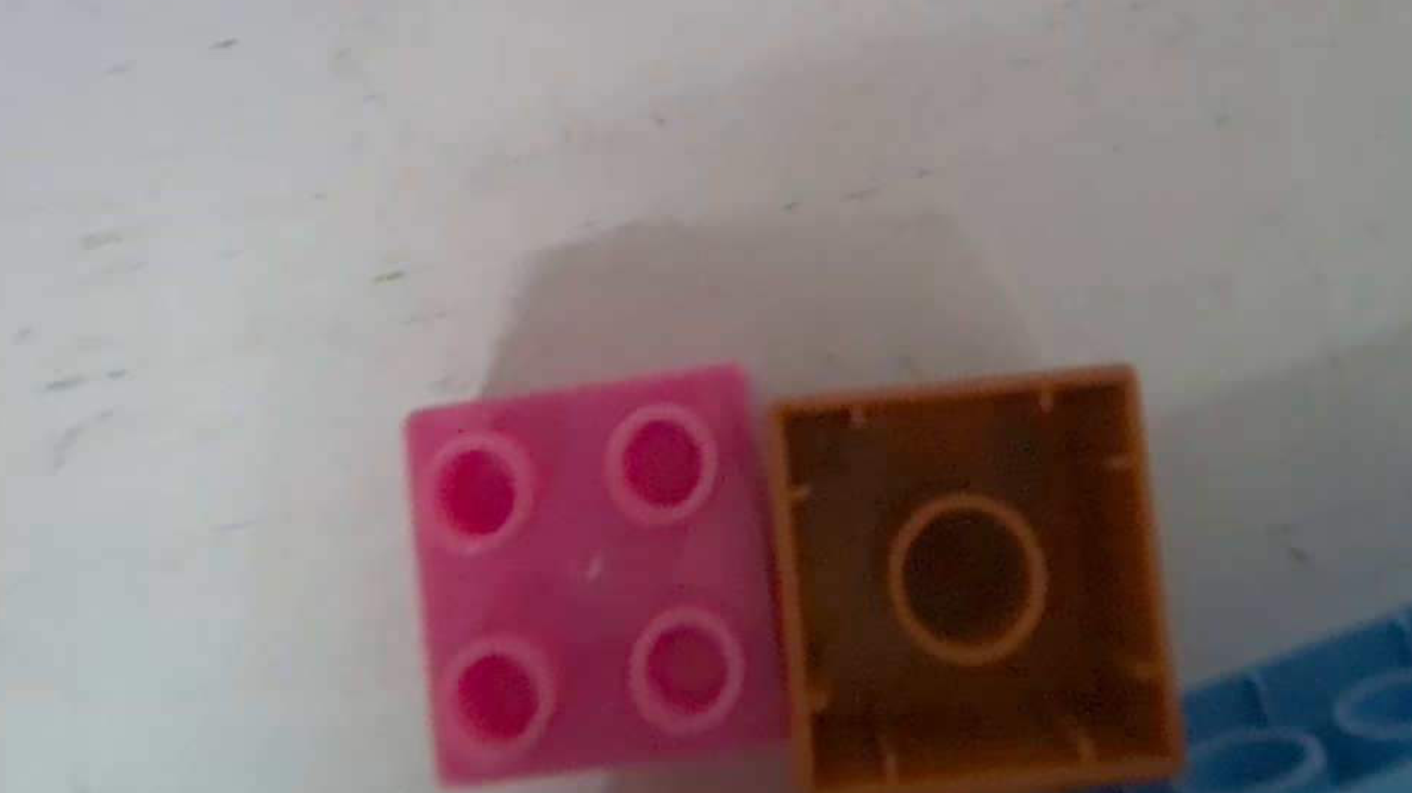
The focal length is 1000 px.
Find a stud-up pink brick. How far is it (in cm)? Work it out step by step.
Location: (583, 497)
Edges: (421, 598), (768, 551)
Size in the image = sqrt((768 - 421)^2 + (598 - 551)^2) = 350 px
Real size: about 3.1 cm
Distance = focal length * real size / size in the image = 1000 * 3.1 / 350 = 8.9 cm
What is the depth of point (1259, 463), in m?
0.11
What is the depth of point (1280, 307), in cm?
10.8
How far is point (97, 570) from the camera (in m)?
0.11
